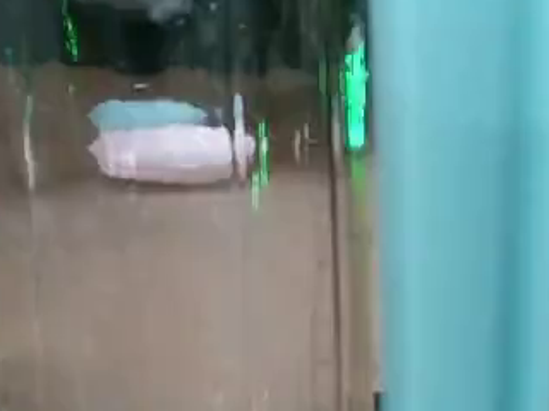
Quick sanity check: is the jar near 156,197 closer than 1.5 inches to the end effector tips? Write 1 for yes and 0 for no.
0

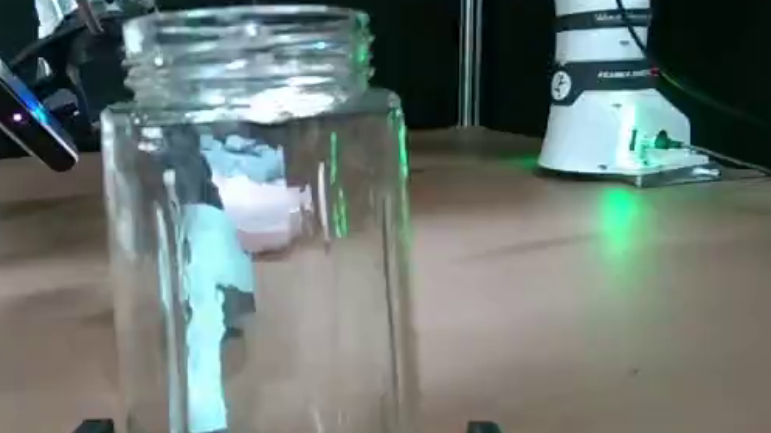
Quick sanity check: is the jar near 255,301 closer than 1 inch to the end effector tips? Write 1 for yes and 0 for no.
0

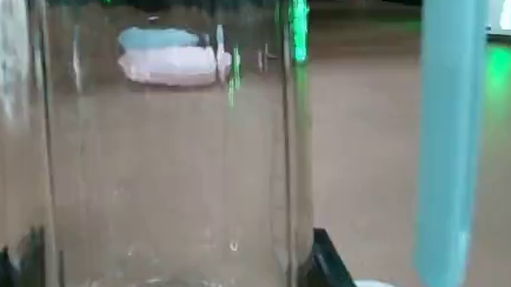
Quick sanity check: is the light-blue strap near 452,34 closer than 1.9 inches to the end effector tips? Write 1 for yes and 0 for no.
0

